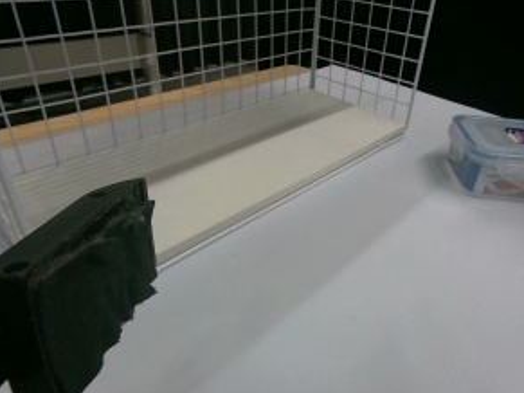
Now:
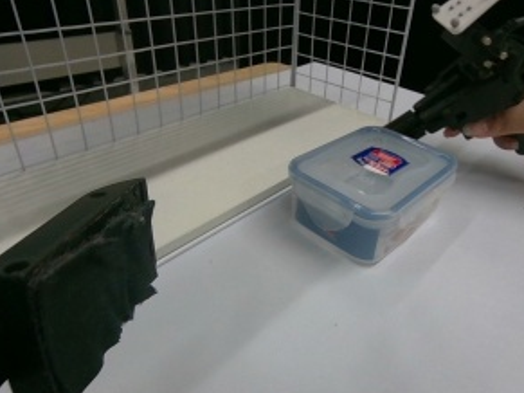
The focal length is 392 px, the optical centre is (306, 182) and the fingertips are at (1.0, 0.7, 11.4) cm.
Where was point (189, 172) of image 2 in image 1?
[212, 169]
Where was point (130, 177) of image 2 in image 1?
[144, 176]
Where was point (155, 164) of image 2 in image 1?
[179, 162]
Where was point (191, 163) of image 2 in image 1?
[214, 161]
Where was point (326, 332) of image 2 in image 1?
[341, 325]
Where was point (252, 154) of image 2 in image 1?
[273, 153]
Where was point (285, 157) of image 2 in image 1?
[304, 158]
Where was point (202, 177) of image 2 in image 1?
[224, 175]
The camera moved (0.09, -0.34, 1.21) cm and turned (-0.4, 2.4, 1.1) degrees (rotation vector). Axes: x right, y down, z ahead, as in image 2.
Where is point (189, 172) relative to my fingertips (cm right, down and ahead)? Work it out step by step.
Same point in image 1: (212, 169)
Lens distortion: small
Corrected for the turn = (212, 169) rotated by (0.4, -2.4, -1.1) degrees = (194, 168)
Shift in x = 194 - 189 = 5 px, too small to triangulate
Estimated depth: about 33.6 cm
Right of the camera = (x - centre x) * depth / focal length = (189 - 306) * 33.6 / 392 = -10.0 cm
Down from the camera = (y - centre y) * depth / focal length = (172 - 182) * 33.6 / 392 = -0.9 cm
Offset = (right, down, depth) - fingertips = (-10.0, -0.9, 33.6) - (1.0, 0.7, 11.4) = (-11.0, -1.6, 22.2) cm
Would closing now pinch that exact spot? no
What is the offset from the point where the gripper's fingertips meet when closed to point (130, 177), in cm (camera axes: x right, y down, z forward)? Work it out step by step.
Same point in image 1: (144, 176)
Lens distortion: small
Corrected for the turn = (144, 176) rotated by (0.4, -2.4, -1.1) degrees = (124, 176)
Shift in x = 124 - 130 = -6 px, too small to triangulate
Estimated depth: about 32.5 cm
Right of the camera = (x - centre x) * depth / focal length = (130 - 306) * 32.5 / 392 = -14.6 cm
Down from the camera = (y - centre y) * depth / focal length = (177 - 182) * 32.5 / 392 = -0.4 cm
Offset = (right, down, depth) - fingertips = (-14.6, -0.4, 32.5) - (1.0, 0.7, 11.4) = (-15.6, -1.1, 21.1) cm
Would closing now pinch that exact spot? no
